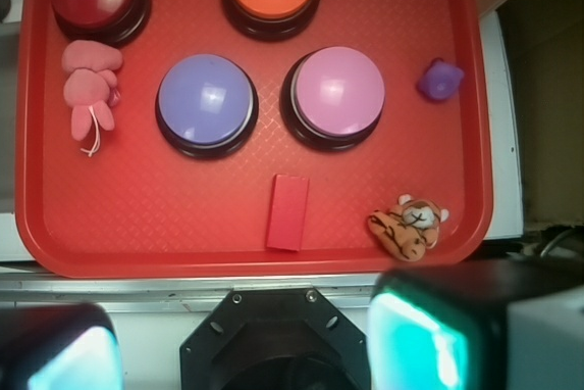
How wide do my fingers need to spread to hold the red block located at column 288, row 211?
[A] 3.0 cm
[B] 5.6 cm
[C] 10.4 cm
[A] 3.0 cm
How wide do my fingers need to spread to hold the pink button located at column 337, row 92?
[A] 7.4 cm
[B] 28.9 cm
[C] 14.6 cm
[A] 7.4 cm
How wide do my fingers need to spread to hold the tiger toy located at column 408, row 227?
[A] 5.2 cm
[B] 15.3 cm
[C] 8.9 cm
[A] 5.2 cm
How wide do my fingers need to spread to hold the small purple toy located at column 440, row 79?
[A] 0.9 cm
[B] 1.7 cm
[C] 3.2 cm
[C] 3.2 cm
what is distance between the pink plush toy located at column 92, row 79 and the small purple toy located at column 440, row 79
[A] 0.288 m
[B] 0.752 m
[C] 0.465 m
[A] 0.288 m
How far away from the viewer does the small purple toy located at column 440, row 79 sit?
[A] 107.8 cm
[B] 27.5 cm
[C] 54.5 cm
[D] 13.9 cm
[B] 27.5 cm
